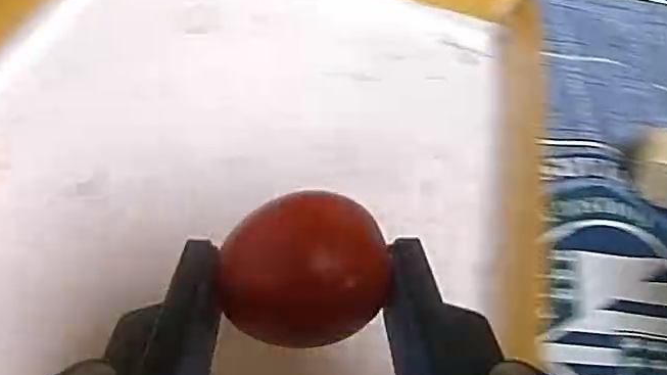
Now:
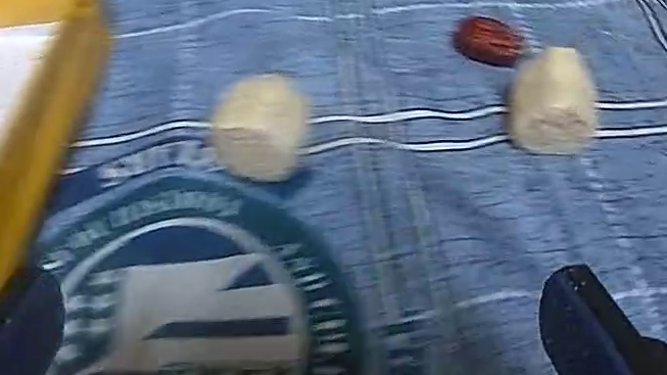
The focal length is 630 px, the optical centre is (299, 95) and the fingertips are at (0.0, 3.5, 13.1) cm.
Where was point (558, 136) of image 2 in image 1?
out of view
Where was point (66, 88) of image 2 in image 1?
[530, 89]
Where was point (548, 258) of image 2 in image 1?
out of view
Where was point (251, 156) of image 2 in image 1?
[663, 187]
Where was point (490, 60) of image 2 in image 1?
out of view
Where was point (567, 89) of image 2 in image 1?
out of view
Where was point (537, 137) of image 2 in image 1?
out of view
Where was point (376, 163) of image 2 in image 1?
out of view
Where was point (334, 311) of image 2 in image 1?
out of view
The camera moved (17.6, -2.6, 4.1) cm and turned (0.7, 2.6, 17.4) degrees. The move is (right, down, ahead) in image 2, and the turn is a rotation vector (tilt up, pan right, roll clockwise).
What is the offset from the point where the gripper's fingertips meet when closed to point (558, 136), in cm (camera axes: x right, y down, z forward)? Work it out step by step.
In image 1: out of view, so can't triangulate
Estimated depth ≈ 21.1 cm
Right of the camera ≈ 9.2 cm
Down from the camera ≈ 1.4 cm
Offset = (right, down, depth) − fingertips = (9.2, 1.4, 21.1) − (0.0, 3.5, 13.1) = (9.2, -2.1, 8.0) cm
Would closing now pinch that exact spot? no
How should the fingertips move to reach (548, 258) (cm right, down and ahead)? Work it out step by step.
In image 1: out of view, so can't triangulate
Estimated depth ≈ 18.7 cm
Right of the camera ≈ 8.0 cm
Down from the camera ≈ 5.2 cm
Offset = (right, down, depth) − fingertips = (8.0, 5.2, 18.7) − (0.0, 3.5, 13.1) = (8.0, 1.7, 5.6) cm
Would closing now pinch that exact spot? no
